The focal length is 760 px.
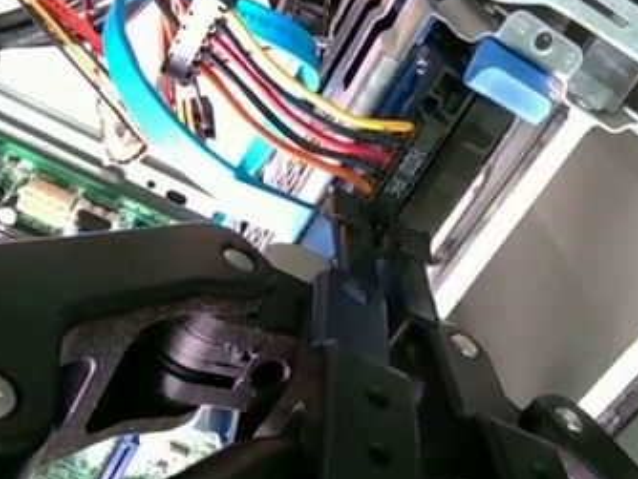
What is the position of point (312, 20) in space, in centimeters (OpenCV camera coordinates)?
(-0.2, -7.3, 26.0)

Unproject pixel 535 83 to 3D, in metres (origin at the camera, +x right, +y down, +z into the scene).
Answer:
(0.042, -0.030, 0.148)

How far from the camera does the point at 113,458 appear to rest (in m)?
0.377

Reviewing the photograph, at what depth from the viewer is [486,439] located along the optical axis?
0.096 meters

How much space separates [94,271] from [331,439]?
0.036 m

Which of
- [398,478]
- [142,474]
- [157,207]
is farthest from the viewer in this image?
[142,474]

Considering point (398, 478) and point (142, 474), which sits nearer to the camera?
point (398, 478)

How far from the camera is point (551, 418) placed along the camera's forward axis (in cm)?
11.7

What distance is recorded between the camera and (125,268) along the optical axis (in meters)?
0.096

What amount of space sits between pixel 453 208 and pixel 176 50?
0.218 ft

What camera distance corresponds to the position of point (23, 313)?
80 mm

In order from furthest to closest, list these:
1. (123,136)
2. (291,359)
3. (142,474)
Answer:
1. (142,474)
2. (123,136)
3. (291,359)

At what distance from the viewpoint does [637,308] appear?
19.6 cm

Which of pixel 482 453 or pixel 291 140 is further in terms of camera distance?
pixel 291 140

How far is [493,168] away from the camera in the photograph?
0.543ft

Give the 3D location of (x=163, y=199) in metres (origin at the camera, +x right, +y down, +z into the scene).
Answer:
(-0.066, -0.017, 0.324)

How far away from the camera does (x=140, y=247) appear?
102mm

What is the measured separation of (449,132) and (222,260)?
0.222 ft

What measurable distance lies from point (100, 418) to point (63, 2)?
156 millimetres

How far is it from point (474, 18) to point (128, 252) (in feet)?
0.284

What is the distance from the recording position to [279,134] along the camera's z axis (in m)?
0.157

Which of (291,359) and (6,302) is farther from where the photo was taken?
(291,359)
